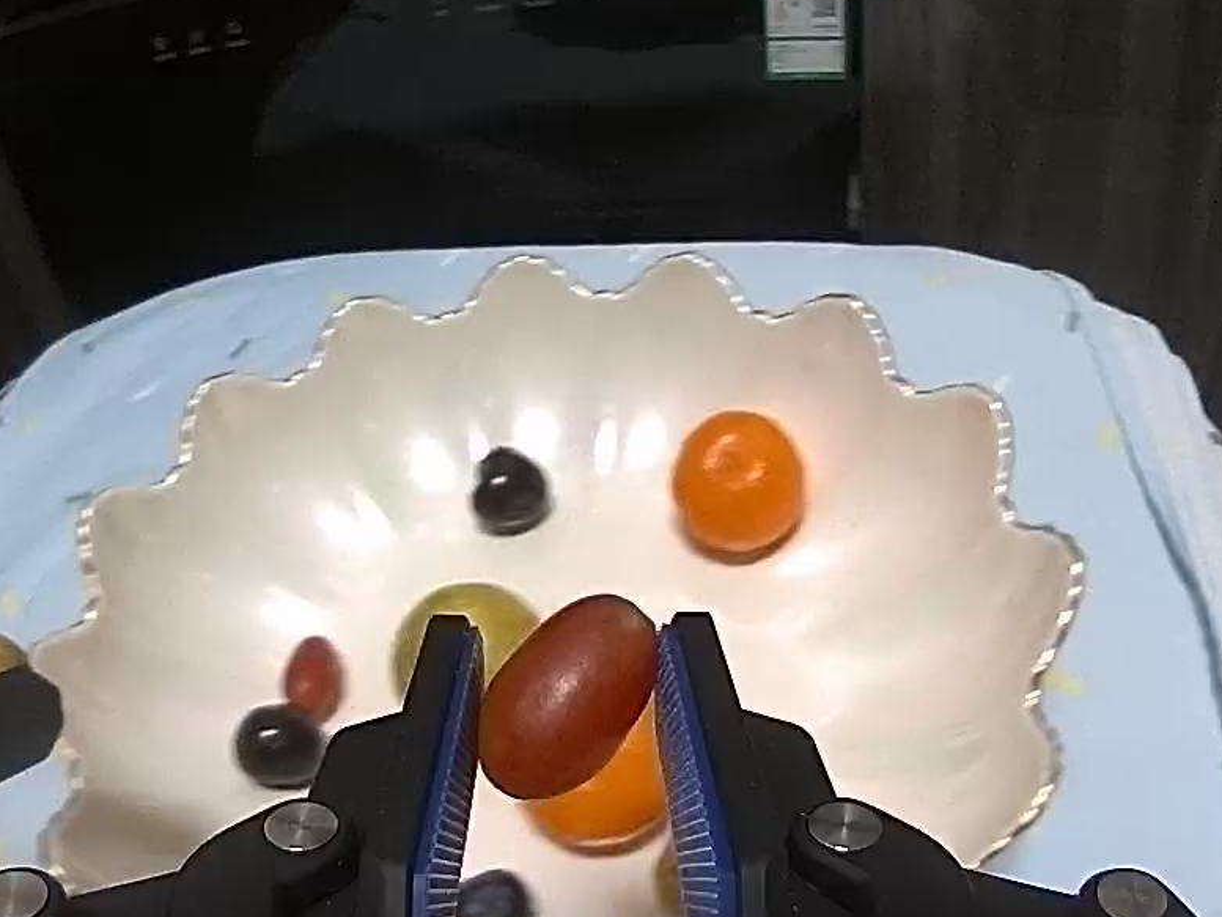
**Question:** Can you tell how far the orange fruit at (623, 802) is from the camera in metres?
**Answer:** 0.222

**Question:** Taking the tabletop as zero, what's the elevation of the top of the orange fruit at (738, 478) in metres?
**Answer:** 0.040

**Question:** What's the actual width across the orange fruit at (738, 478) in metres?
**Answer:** 0.041

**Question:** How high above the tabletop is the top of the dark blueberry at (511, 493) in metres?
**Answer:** 0.024

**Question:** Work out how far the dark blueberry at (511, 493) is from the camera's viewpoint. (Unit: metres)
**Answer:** 0.327

